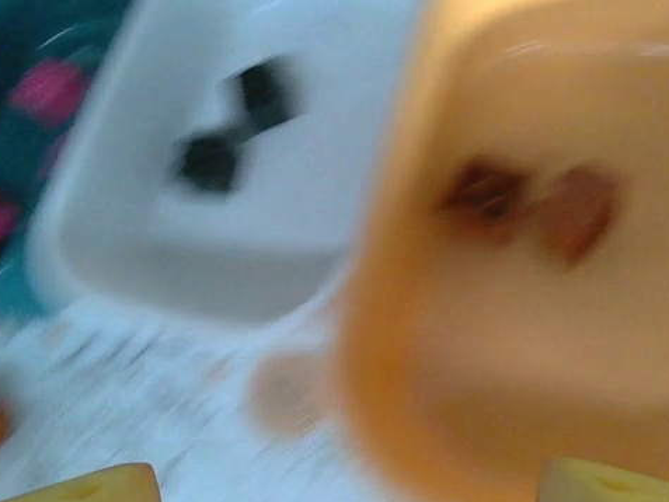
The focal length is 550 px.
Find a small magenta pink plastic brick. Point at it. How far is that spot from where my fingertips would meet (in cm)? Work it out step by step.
Where the fingertips would meet: pixel (349, 488), depth ≈ 9.3 cm
Small magenta pink plastic brick: pixel (49, 91), depth ≈ 36.3 cm
Ahead = object depth - fingertip depth = 36.3 - 9.3 = 27.0 cm
Right of the fingertips ≈ -19.7 cm
Down from the fingertips ≈ -16.2 cm
Distance = √(ahead² + right² + down²) = √(27.0² + (-19.7)² + (-16.2)²) = 37.1 cm
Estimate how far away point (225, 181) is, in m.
0.303
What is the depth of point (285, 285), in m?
0.282
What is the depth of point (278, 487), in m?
0.250
